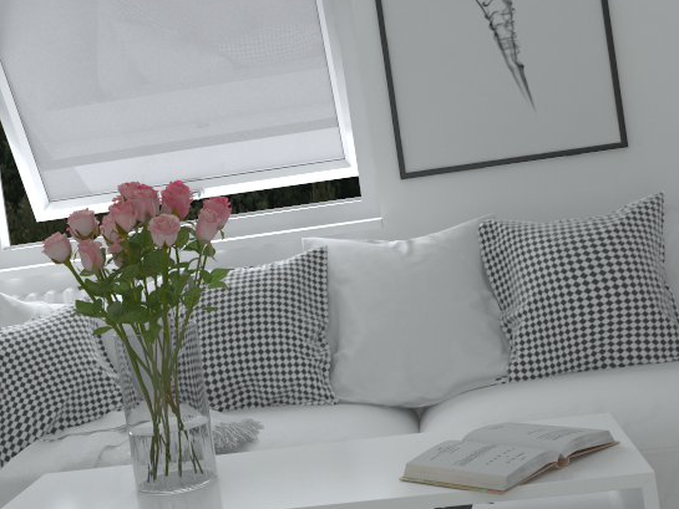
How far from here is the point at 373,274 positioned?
3.18 metres

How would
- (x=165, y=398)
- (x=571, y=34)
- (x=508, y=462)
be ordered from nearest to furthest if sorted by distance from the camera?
1. (x=508, y=462)
2. (x=165, y=398)
3. (x=571, y=34)

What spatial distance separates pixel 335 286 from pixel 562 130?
93 cm

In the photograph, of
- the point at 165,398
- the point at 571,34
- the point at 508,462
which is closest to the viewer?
the point at 508,462

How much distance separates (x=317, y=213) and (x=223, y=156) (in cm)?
56

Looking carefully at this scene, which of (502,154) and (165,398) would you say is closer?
(165,398)

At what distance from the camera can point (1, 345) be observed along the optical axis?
9.76 feet

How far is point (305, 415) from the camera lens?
293 centimetres

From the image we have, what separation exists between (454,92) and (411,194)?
0.36 m

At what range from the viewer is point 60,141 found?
4.10 meters

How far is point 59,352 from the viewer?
3.03 m

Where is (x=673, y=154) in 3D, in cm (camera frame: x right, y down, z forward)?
(105, -32, 354)

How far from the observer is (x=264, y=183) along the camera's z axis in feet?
13.7

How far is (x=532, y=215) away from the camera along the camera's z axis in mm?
3590

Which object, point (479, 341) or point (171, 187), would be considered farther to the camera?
point (479, 341)

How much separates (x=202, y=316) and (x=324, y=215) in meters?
0.74

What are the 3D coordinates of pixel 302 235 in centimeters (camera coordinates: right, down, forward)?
(-12, -6, 358)

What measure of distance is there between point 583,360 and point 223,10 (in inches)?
68.7

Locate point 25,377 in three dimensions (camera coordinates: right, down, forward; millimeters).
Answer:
(-848, 333, 2955)

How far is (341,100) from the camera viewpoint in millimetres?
3973

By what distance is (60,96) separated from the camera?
3993 millimetres

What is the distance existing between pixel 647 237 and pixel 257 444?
1226 millimetres

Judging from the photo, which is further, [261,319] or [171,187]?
[261,319]
